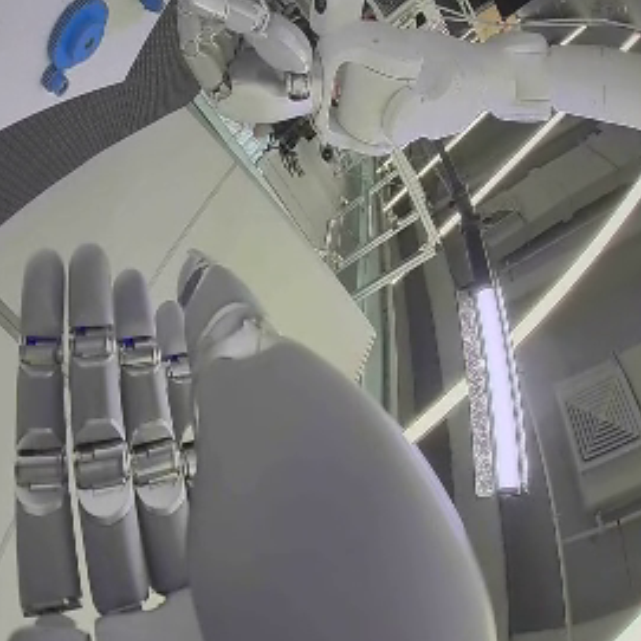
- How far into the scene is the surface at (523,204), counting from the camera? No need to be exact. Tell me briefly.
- I'd say 3.1 m.
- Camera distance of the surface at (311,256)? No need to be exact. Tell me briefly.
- 1.5 m.
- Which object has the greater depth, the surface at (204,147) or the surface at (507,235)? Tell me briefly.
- Probably the surface at (507,235).
